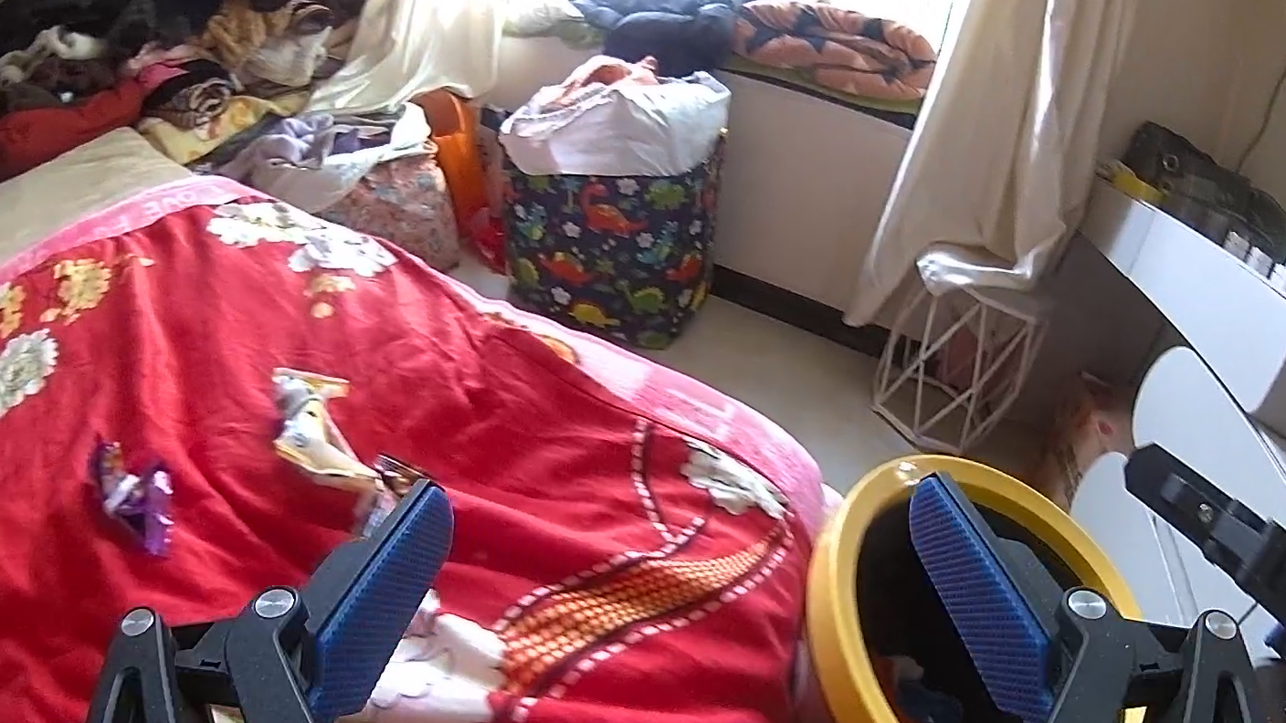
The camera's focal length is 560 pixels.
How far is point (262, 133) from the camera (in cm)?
114.3
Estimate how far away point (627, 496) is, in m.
0.309
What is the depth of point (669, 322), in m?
1.360
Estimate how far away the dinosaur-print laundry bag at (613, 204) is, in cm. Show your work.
True span: about 49.2 cm
Opposite edges: (506, 194), (715, 215)
Apparent span = sqrt((715 - 506)^2 + (215 - 194)^2) = 210 px
Depth = focal length * true span / apparent span = 560 * 49.2 / 210 = 131.2 cm
